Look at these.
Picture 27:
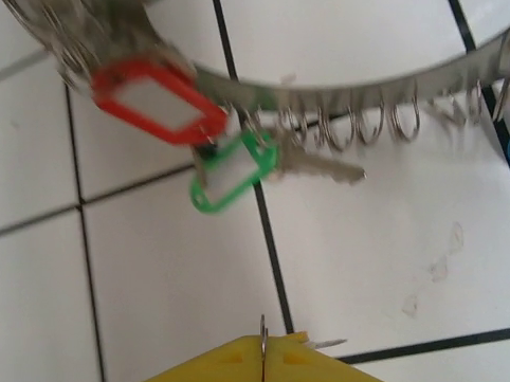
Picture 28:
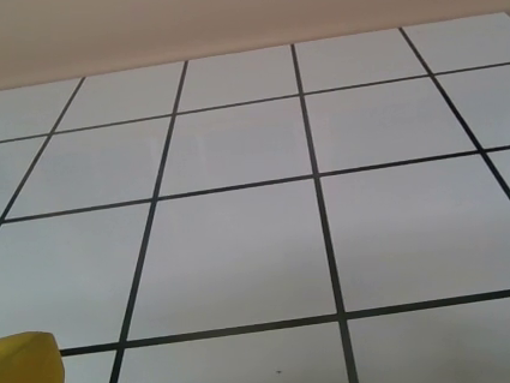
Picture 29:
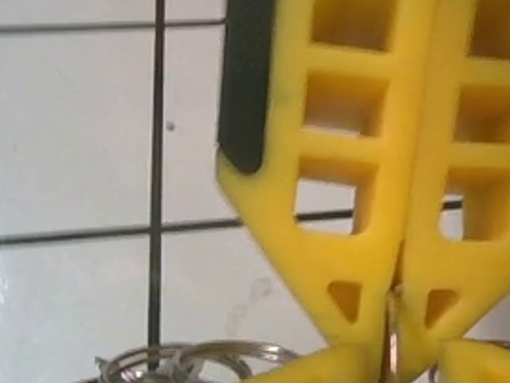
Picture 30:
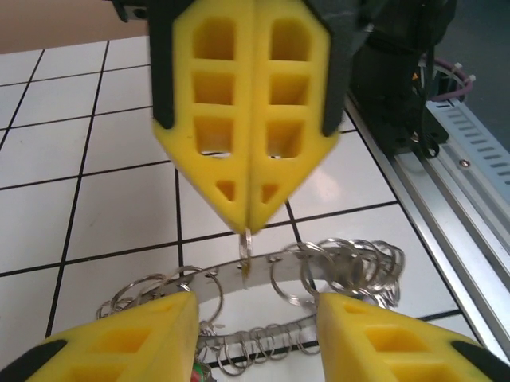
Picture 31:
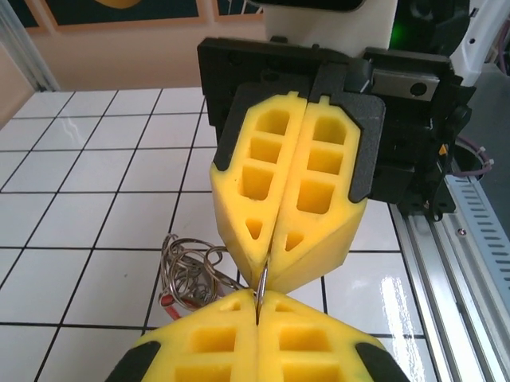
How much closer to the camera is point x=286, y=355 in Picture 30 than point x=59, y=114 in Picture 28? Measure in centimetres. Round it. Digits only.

19

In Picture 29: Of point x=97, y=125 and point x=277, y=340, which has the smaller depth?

point x=277, y=340

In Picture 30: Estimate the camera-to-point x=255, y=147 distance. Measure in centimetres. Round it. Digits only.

9

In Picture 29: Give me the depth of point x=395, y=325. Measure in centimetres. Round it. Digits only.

10

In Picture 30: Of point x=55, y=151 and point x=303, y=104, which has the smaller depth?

point x=303, y=104

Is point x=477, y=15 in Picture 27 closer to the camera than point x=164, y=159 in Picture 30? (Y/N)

Y

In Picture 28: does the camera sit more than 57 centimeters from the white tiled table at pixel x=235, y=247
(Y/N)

N

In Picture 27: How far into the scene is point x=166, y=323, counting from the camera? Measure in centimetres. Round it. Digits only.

19

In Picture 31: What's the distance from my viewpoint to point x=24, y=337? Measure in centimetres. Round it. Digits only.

35

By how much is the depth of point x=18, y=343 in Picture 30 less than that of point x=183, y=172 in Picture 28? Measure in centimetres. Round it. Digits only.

8

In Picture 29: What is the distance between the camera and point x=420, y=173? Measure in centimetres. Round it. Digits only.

10

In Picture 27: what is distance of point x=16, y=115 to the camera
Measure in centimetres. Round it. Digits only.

25

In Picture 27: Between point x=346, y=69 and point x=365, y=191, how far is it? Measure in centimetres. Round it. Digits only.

5

